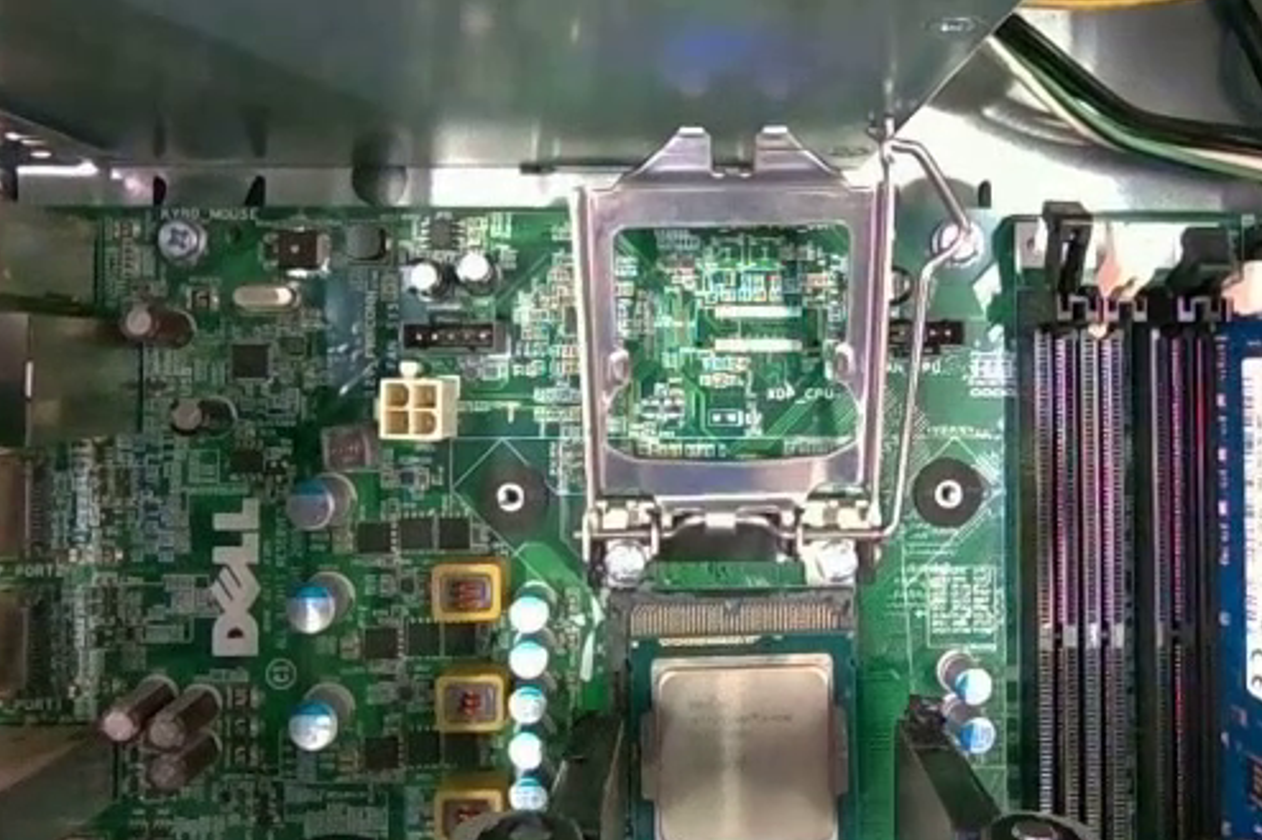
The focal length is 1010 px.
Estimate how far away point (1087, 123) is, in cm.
17.3
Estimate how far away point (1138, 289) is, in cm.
16.4
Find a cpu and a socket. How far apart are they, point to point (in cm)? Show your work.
Cpu: pixel (747, 751), depth ≈ 16.8 cm
Socket: pixel (747, 621), depth ≈ 17.1 cm
Gap across the image ≈ 2.1 cm
Depth gap = 17.1 - 16.8 = 0.3 cm
Distance = sqrt(gap across the image^2 + depth gap^2) = sqrt(2.1^2 + 0.3^2) = 2.1 cm
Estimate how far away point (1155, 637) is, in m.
0.171
